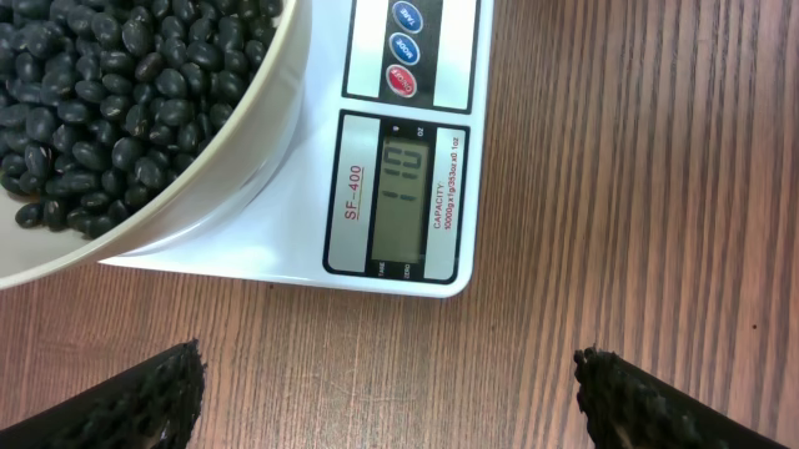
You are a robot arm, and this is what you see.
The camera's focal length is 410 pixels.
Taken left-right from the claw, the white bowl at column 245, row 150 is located 1.5 inches left.
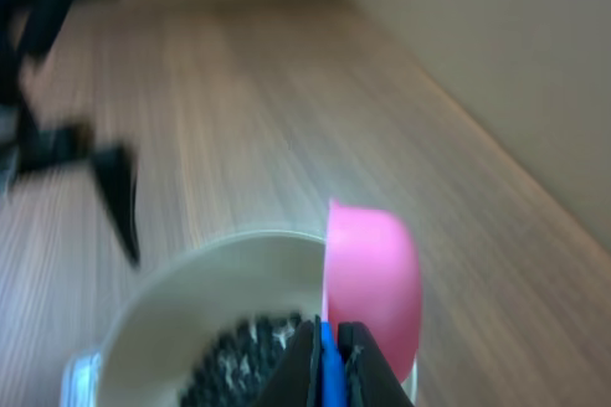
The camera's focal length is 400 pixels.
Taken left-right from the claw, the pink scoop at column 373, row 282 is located 0.4 inches right.
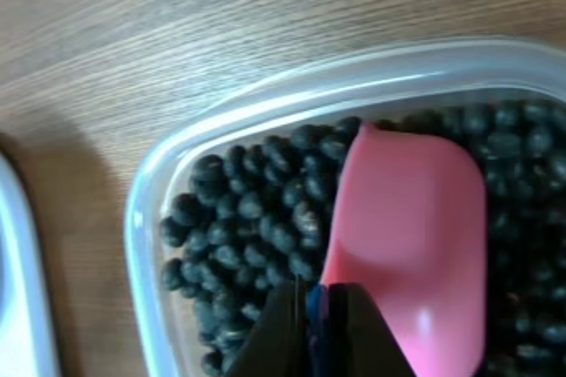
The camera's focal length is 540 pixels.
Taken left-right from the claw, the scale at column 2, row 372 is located 7.7 inches left.
